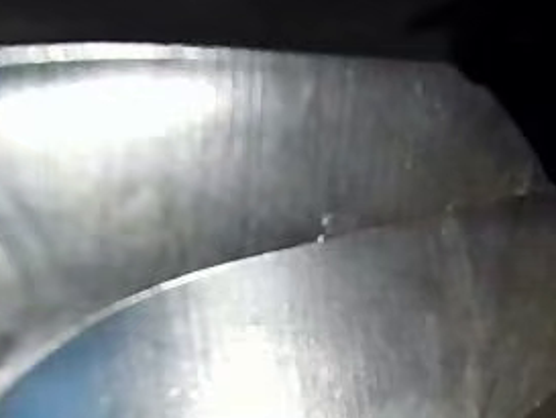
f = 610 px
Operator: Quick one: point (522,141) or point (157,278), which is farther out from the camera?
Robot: Point (522,141)
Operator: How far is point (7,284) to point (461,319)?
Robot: About 0.066 metres
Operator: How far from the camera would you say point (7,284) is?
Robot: About 0.096 metres
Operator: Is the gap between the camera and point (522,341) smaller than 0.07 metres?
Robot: No
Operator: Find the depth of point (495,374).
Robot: About 0.099 metres
